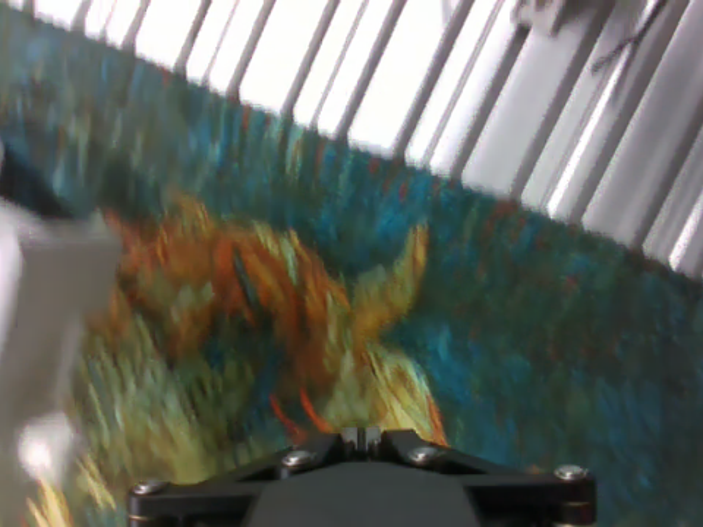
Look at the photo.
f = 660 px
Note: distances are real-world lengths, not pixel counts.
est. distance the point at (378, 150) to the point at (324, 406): 176 mm
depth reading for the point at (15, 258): 276 mm
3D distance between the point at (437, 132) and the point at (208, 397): 237 mm
